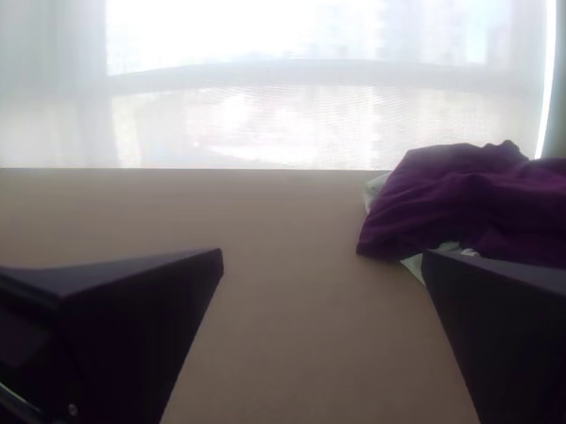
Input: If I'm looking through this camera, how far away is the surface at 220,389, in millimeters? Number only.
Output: 199
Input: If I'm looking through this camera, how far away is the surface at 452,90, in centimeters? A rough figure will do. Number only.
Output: 63
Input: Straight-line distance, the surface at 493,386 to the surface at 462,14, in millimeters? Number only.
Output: 769
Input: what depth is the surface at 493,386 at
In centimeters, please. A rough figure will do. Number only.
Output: 6
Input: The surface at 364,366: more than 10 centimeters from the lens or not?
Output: yes
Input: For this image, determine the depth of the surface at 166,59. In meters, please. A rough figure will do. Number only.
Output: 0.72
